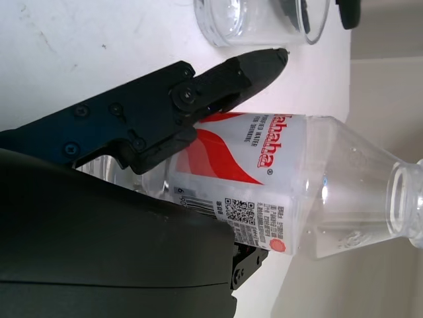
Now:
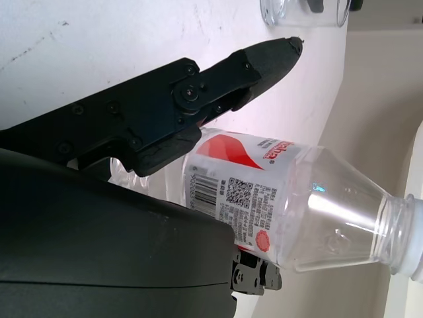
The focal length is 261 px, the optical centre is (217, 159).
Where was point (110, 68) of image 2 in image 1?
out of view
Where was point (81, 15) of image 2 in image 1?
out of view
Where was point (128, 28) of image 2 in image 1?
out of view
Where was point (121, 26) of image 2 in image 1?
out of view
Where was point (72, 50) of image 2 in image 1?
out of view
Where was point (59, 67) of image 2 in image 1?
out of view
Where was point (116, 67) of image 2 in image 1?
out of view
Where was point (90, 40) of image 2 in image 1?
out of view
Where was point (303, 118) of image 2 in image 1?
hidden
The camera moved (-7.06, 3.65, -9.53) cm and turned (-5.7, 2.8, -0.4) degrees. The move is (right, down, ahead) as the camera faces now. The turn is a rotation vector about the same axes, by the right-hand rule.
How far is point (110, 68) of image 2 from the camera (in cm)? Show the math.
Match in image 1: out of view, so can't triangulate
Depth by eye ≈ 14.8 cm
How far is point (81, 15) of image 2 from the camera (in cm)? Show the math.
Match in image 1: out of view, so can't triangulate
Depth by eye ≈ 12.7 cm
